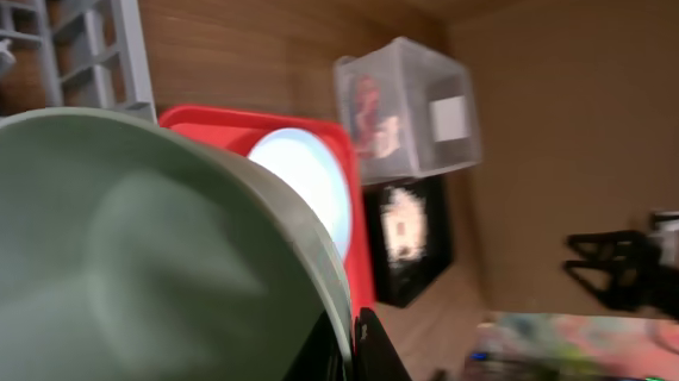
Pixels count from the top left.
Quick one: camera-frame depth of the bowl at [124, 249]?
Around 5.6 inches.
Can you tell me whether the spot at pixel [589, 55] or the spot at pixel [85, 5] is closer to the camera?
The spot at pixel [85, 5].
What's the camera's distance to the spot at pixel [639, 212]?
Around 31.0 inches.
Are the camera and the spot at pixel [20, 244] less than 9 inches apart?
Yes.
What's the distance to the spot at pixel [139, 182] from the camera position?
Around 5.2 inches.
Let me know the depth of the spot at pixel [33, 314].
Around 5.1 inches.
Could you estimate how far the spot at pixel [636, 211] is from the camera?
Around 31.1 inches.
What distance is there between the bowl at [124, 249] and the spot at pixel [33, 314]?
Around 1.3 inches.
